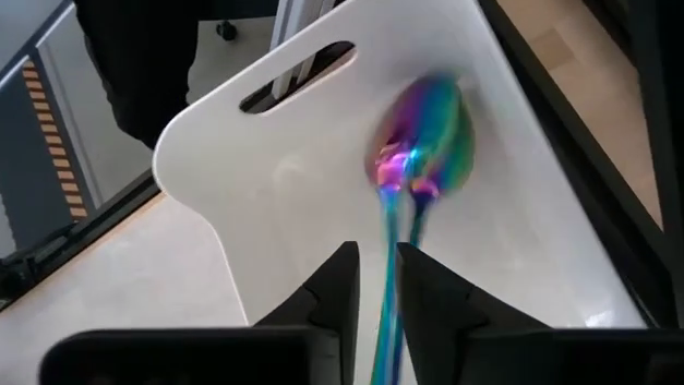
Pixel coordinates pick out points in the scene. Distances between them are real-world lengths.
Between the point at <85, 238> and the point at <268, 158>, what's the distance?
Roughly 190 millimetres.
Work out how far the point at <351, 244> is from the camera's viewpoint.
Roughly 105 millimetres.
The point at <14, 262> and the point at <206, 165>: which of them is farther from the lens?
The point at <14, 262>.
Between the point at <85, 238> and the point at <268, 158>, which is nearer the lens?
The point at <268, 158>.
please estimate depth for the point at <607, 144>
Roughly 165 millimetres.
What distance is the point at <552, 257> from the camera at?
Roughly 167 millimetres.
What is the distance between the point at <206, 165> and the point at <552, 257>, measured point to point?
Roughly 173 millimetres.
